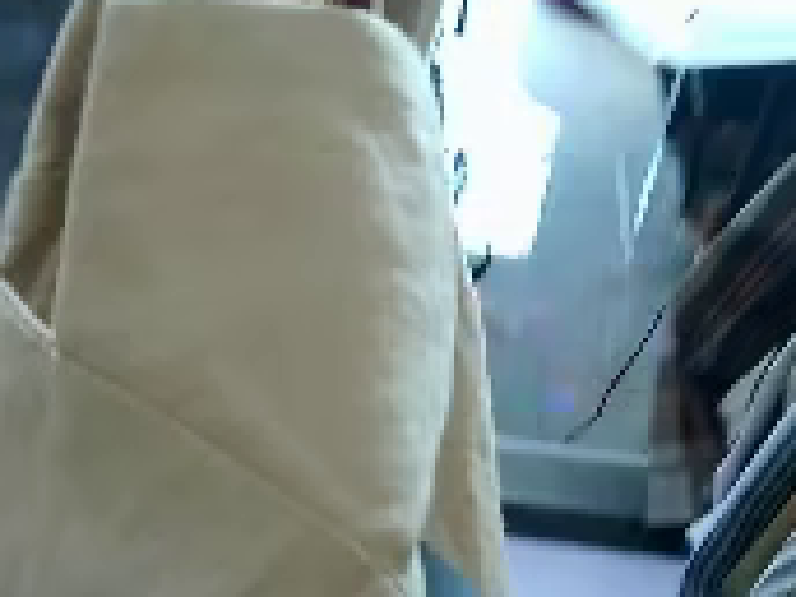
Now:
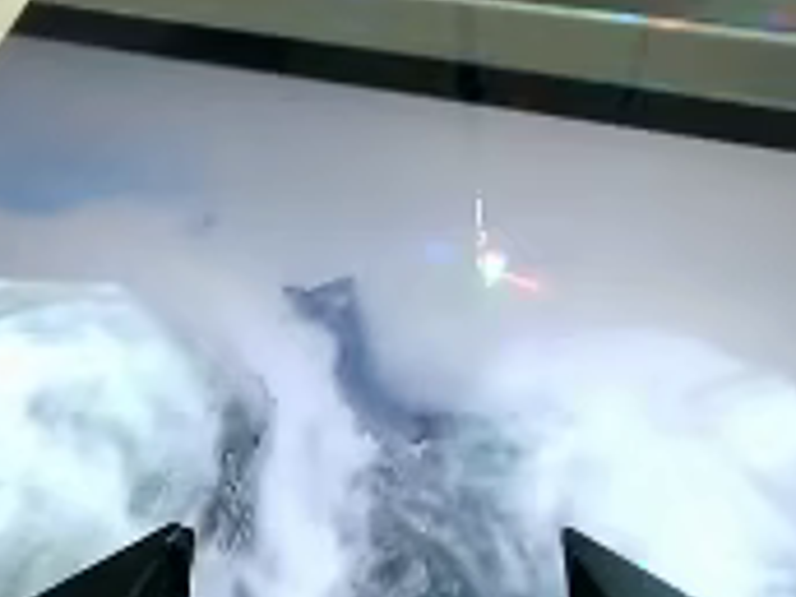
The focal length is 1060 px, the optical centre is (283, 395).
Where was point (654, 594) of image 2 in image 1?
on the gripper
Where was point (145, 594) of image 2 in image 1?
on the gripper
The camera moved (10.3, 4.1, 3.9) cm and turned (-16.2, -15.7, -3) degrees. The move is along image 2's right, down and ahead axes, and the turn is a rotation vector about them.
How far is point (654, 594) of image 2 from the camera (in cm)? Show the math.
Match in image 1: it moves with the camera, so can't triangulate
Depth by eye ≈ 13.9 cm
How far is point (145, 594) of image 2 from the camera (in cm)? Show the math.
Match in image 1: it moves with the camera, so can't triangulate
Depth by eye ≈ 14.4 cm
